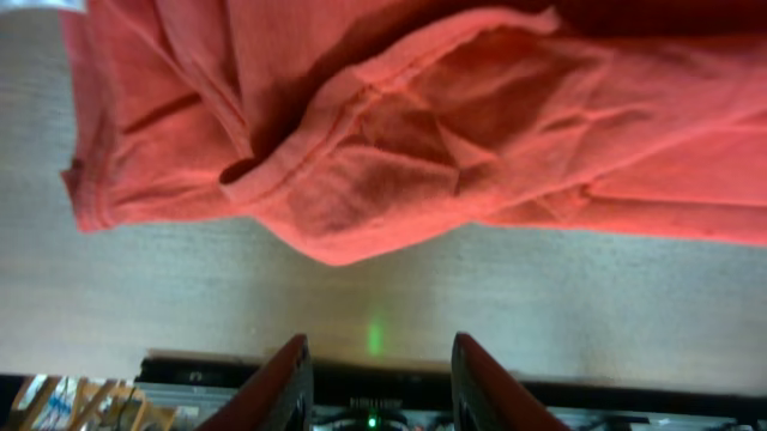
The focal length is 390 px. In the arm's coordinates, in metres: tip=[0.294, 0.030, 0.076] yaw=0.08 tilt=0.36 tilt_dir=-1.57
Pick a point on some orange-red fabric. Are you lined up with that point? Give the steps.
Orange-red fabric: at (374, 121)
Where the gripper would land: (387, 213)
Error right in the image ≈ -0.005 m
Error up in the image ≈ 0.026 m
Image right, in the arm's axes = (cos(yaw), sin(yaw)) = (cos(0.08), sin(0.08)) = (0.997, 0.080)
Image up, in the arm's axes = (-sin(yaw), cos(yaw)) = (-0.080, 0.997)
Move = error right * image right + error up * image up = -0.005 * (0.997, 0.080) + 0.026 * (-0.080, 0.997) = (-0.007, 0.026) m
New position = tip + move = (0.294, 0.030) + (-0.007, 0.026) = (0.287, 0.056) m
Distance to move = sqrt((-0.007)^2 + 0.026^2) = 0.027 m
Lined up (within 0.02 m)? 0.027 >= 0.02, so no
